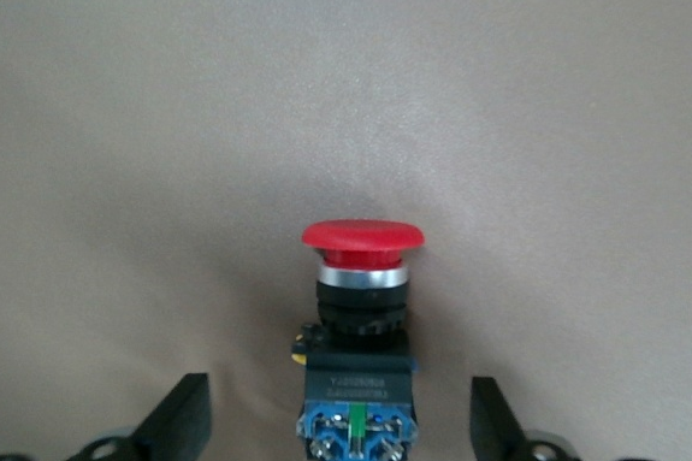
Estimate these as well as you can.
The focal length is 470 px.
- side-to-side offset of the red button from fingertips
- right 0.4 cm
